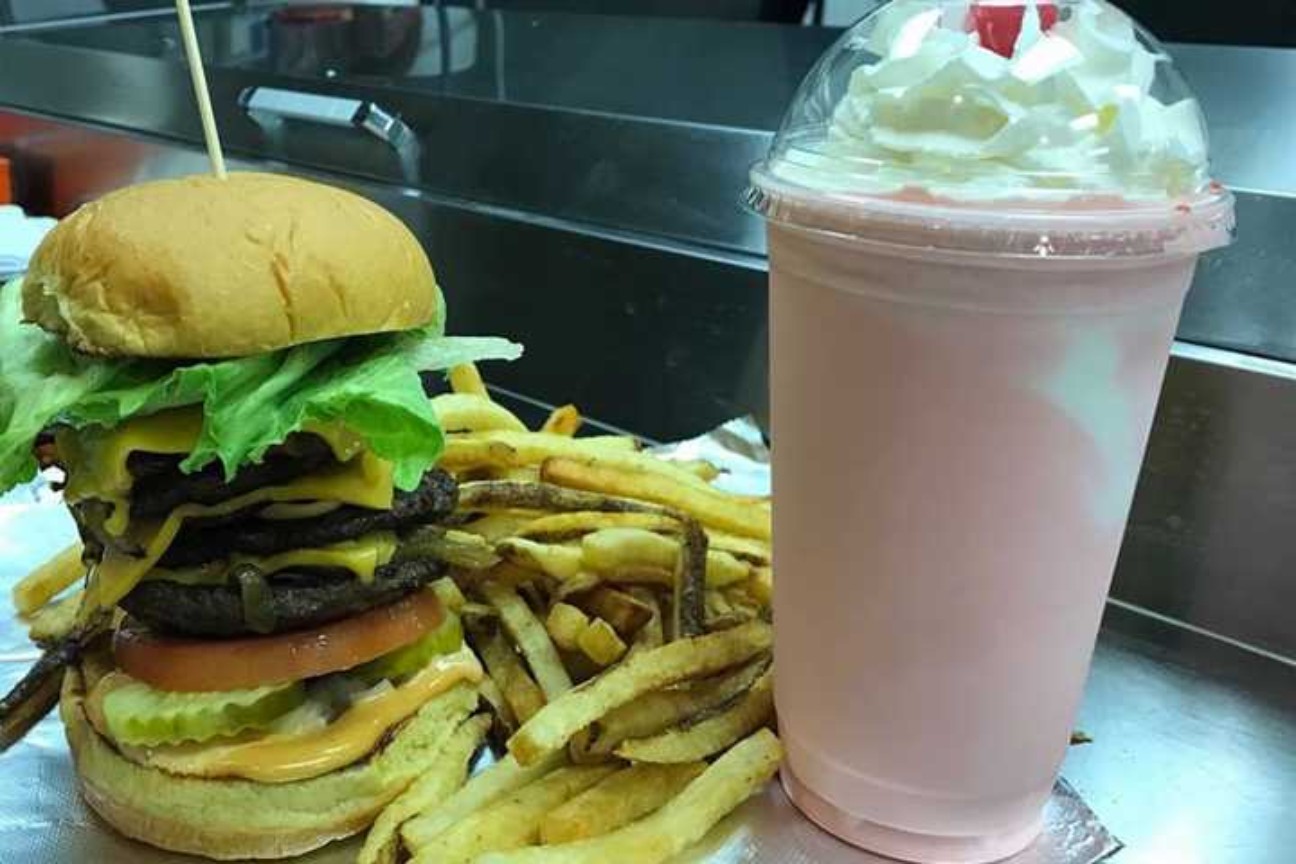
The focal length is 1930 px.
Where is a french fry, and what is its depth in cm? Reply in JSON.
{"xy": [634, 684], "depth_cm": 43.6}
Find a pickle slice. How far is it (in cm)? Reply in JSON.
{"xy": [193, 711], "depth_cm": 43.1}
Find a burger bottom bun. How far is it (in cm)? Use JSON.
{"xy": [247, 800], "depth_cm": 43.3}
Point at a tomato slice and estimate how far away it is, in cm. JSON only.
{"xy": [272, 648], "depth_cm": 43.9}
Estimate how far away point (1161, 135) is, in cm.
38.9
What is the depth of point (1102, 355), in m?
0.386
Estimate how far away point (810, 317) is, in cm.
40.4
